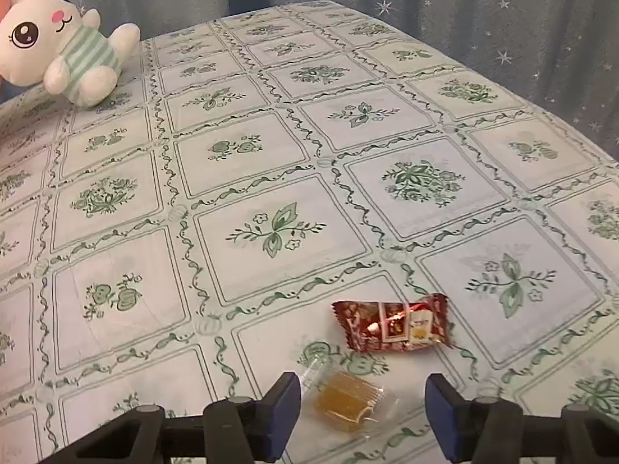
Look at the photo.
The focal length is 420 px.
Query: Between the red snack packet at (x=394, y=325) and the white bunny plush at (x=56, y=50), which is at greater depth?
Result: the white bunny plush
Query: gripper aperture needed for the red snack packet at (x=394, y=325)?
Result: 0.022 m
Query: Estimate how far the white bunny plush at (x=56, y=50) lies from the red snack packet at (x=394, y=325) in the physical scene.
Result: 0.397 m
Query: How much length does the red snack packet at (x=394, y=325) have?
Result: 0.048 m
